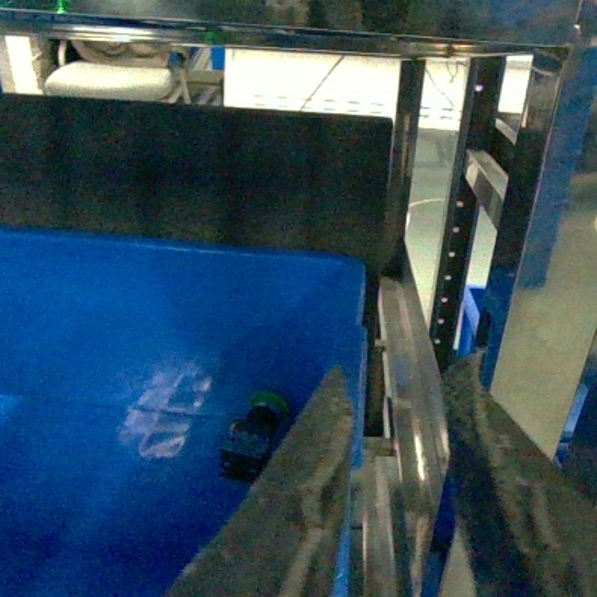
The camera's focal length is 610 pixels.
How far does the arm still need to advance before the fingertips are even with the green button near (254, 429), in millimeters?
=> 283
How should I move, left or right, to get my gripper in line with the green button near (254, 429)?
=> left
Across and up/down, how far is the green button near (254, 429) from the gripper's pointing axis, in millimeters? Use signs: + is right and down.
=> (-89, 317)
